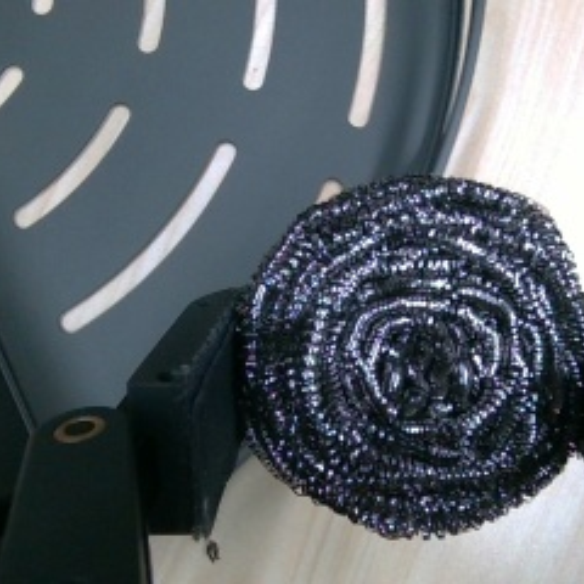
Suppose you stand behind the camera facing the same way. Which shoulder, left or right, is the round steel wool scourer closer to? right
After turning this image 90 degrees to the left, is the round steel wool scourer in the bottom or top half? top
